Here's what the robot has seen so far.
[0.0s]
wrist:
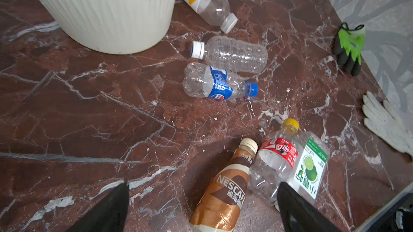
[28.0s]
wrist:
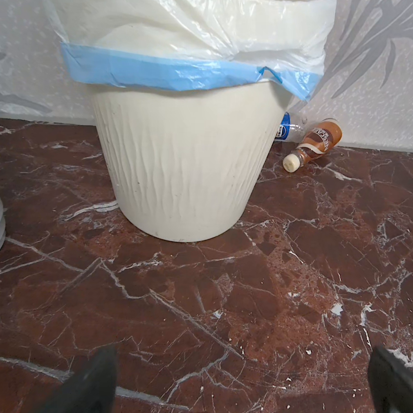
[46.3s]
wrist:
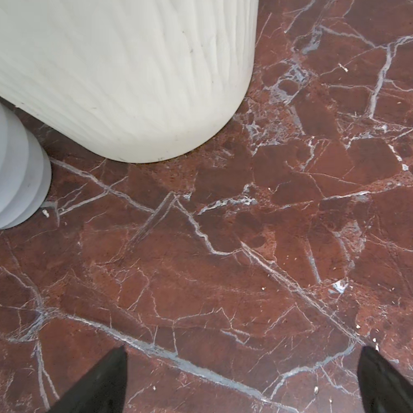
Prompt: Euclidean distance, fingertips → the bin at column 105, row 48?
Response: About 14.3cm from the bin at column 105, row 48.

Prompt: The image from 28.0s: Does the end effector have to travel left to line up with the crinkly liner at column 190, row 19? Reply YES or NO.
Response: YES

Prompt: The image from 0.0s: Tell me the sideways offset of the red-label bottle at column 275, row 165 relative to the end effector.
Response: Best guess: 12.4cm right.

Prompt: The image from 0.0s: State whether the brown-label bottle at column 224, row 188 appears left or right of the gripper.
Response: My answer: right.

